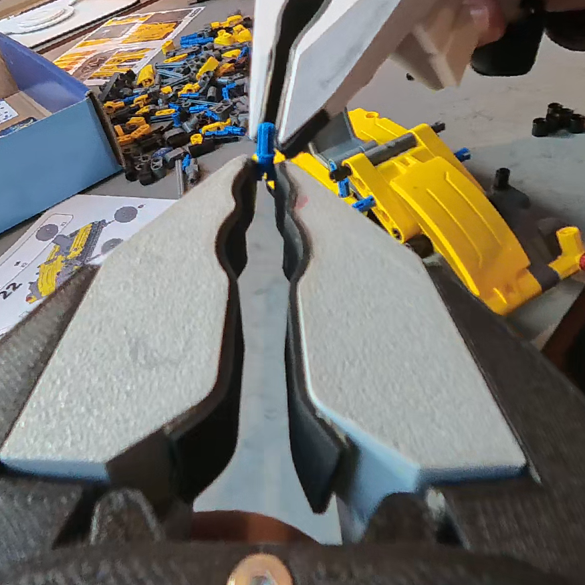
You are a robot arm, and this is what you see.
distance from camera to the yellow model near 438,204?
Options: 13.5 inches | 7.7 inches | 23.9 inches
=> 7.7 inches
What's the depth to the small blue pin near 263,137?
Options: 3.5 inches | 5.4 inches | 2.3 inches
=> 5.4 inches
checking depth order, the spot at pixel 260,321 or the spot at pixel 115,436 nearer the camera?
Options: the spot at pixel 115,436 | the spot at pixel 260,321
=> the spot at pixel 115,436
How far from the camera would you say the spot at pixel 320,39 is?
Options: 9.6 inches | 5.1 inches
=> 5.1 inches
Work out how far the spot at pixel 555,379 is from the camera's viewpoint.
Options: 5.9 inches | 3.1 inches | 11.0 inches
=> 3.1 inches
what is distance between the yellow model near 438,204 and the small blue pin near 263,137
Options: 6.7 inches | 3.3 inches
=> 3.3 inches
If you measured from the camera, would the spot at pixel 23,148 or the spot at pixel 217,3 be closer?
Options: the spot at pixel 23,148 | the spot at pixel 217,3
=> the spot at pixel 23,148
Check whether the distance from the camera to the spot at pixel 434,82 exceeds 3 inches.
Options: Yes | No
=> Yes
